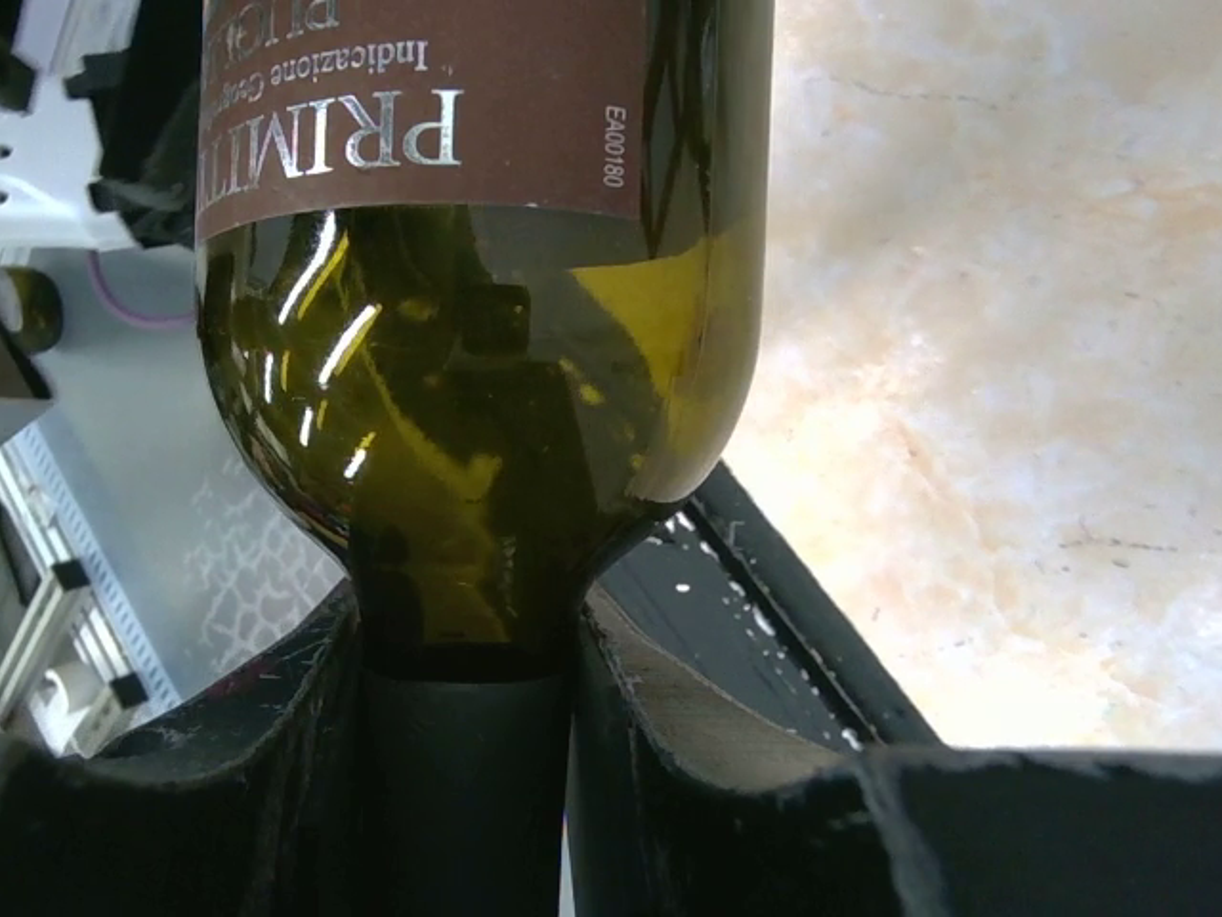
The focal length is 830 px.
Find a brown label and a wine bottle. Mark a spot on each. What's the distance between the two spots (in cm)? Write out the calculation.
Brown label: pixel (380, 100), depth ≈ 9.0 cm
Wine bottle: pixel (482, 161), depth ≈ 9.0 cm
Difference in the image plane ≈ 1.3 cm
Depth difference = 9.0 − 9.0 = 0.0 cm
Distance = √(difference in the image plane² + depth difference²) = √(1.3² + 0.0²) = 1.3 cm
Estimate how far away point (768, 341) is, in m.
0.348
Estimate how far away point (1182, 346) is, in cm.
26.6
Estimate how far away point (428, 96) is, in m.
0.089
